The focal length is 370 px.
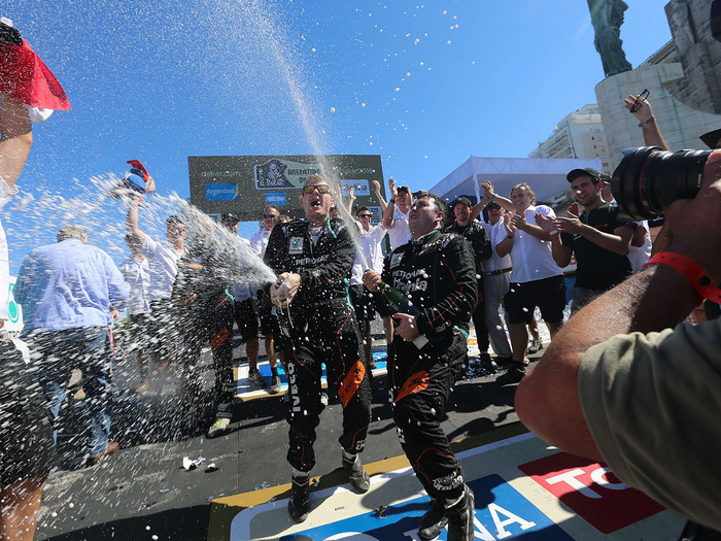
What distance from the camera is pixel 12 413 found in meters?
1.73

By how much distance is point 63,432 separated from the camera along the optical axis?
11.8 feet

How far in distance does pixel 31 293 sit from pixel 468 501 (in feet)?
12.0

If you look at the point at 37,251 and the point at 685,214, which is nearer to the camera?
the point at 685,214

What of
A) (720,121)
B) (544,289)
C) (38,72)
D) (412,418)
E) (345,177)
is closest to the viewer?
(38,72)

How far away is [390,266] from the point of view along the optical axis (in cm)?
304

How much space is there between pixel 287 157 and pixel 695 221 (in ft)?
79.9

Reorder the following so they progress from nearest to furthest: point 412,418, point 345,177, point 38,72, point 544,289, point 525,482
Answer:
1. point 38,72
2. point 412,418
3. point 525,482
4. point 544,289
5. point 345,177

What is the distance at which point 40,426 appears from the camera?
1843mm

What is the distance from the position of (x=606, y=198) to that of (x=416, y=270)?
9.18 ft

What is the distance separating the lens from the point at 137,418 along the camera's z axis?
439 centimetres

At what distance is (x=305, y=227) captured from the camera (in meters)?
3.22

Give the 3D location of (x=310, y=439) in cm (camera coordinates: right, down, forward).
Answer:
(-36, 120, 261)

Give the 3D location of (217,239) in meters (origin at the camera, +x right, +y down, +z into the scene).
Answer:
(-1.99, -0.43, 5.04)

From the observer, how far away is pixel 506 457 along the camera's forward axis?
297 cm

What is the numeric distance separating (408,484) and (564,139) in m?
84.0

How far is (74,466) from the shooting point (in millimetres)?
3325

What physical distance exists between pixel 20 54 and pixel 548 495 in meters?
3.74

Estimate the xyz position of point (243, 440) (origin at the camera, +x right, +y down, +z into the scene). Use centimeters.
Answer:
(-119, 171, 368)

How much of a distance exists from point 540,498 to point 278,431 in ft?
8.15

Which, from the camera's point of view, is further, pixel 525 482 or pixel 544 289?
pixel 544 289

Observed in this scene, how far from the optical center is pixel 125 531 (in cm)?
240

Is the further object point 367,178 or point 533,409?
point 367,178
